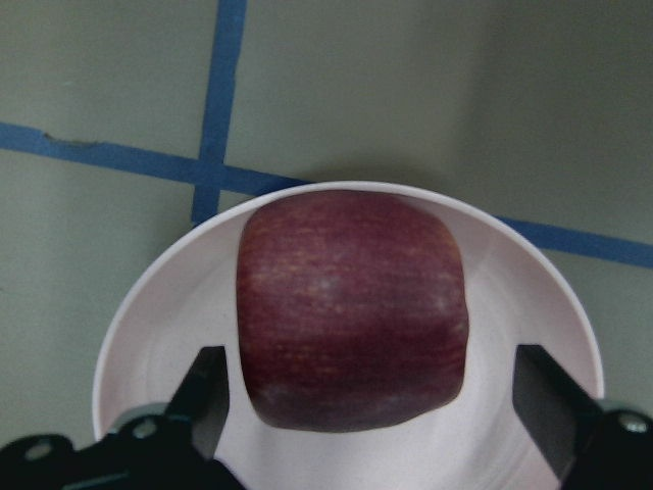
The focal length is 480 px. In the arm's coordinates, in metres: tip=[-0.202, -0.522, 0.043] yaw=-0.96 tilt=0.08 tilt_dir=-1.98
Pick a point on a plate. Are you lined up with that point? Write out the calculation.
Plate: pixel (470, 444)
Where the gripper would land: (369, 359)
Offset right in the image ≈ 0.050 m
Offset up in the image ≈ -0.068 m
Image right, in the arm's axes = (cos(yaw), sin(yaw)) = (cos(-0.96), sin(-0.96)) = (0.574, -0.819)
Image up, in the arm's axes = (-sin(yaw), cos(yaw)) = (0.819, 0.574)
Move = offset right × image right + offset up × image up = 0.050 × (0.574, -0.819) + (-0.068) × (0.819, 0.574) = (-0.027, -0.080) m
Target = tip + move = (-0.202, -0.522) + (-0.027, -0.080) = (-0.229, -0.602) m
Length of the move = √((-0.027)² + (-0.080)²) = 0.084 m
Lined up (within 0.02 m)? 0.084 ≥ 0.02, so no
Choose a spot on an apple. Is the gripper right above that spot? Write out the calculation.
Apple: pixel (352, 308)
Where the gripper would land: (369, 359)
Offset right in the image ≈ -0.007 m
Offset up in the image ≈ 0.033 m
Image right, in the arm's axes = (cos(yaw), sin(yaw)) = (cos(-0.96), sin(-0.96)) = (0.574, -0.819)
Image up, in the arm's axes = (-sin(yaw), cos(yaw)) = (0.819, 0.574)
Move = offset right × image right + offset up × image up = -0.007 × (0.574, -0.819) + 0.033 × (0.819, 0.574) = (0.023, 0.025) m
Target = tip + move = (-0.202, -0.522) + (0.023, 0.025) = (-0.179, -0.497) m
Length of the move = √(0.023² + 0.025²) = 0.034 m
Lined up (within 0.02 m)? 0.034 ≥ 0.02, so no
